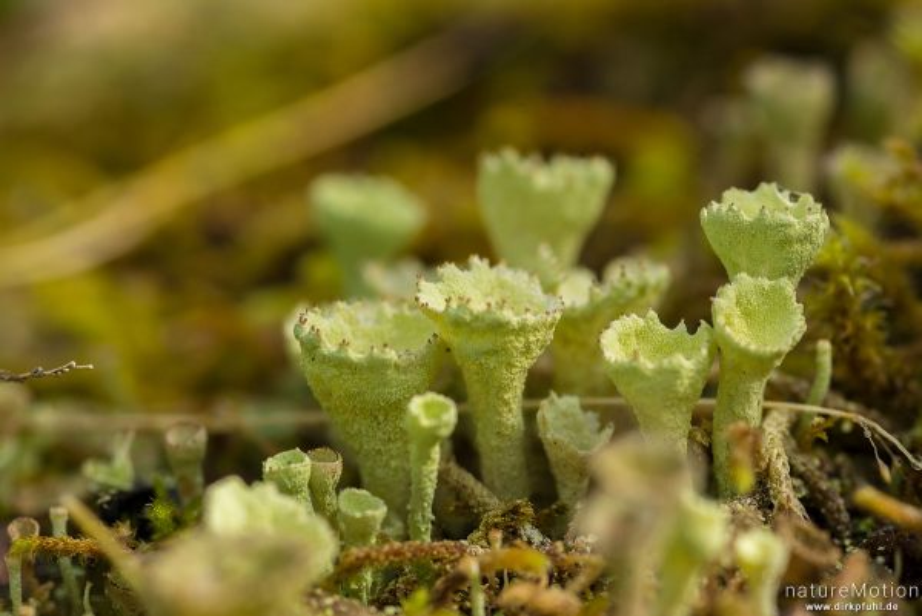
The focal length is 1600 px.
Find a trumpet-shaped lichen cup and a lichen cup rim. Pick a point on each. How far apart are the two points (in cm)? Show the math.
Trumpet-shaped lichen cup: at (494, 355), depth: about 8.5 cm
Lichen cup rim: at (758, 317), depth: about 8.2 cm
Offset across the image: about 1.4 cm
Depth offset = 8.5 - 8.2 = 0.3 cm
Total distance = sqrt(offset across the image^2 + depth offset^2) = sqrt(1.4^2 + 0.3^2) = 1.4 cm
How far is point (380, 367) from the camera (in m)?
0.084
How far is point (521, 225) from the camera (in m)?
0.108
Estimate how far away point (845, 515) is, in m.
0.088
